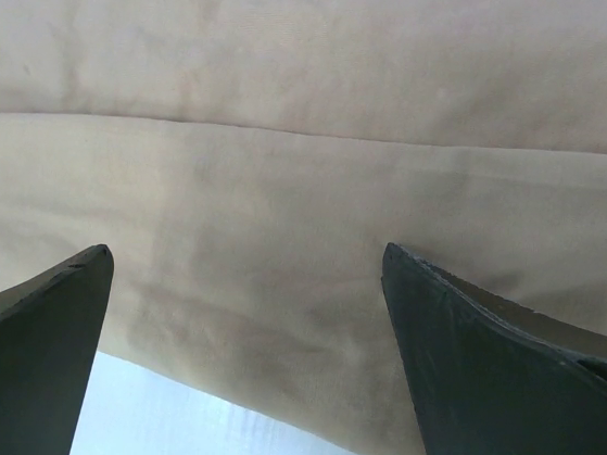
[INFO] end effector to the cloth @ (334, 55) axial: 0.062 meters
